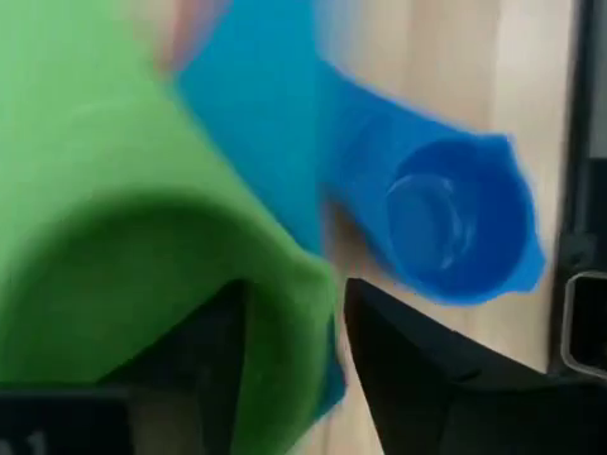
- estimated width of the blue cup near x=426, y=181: 2.2 inches
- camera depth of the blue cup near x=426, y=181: 6.4 inches
